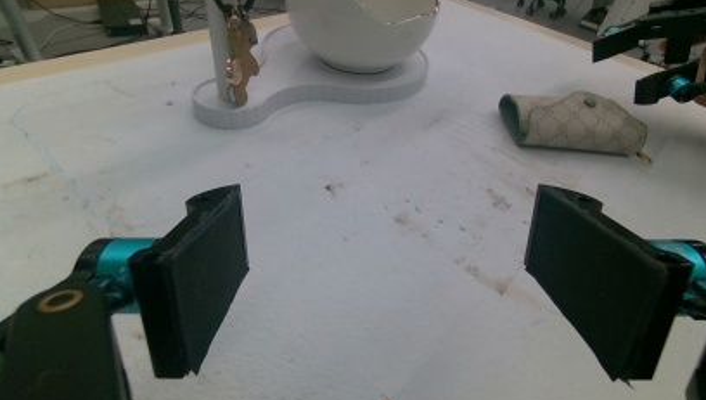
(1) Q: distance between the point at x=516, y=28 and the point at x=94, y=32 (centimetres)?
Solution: Approximately 185.0 centimetres
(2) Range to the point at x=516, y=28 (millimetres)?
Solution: Approximately 570 millimetres
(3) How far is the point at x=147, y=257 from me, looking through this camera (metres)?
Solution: Approximately 0.067 metres
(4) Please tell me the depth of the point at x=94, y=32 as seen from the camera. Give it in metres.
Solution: Approximately 1.664 metres
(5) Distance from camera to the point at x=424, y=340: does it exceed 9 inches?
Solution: No
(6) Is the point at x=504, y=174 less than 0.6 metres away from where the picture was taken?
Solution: Yes
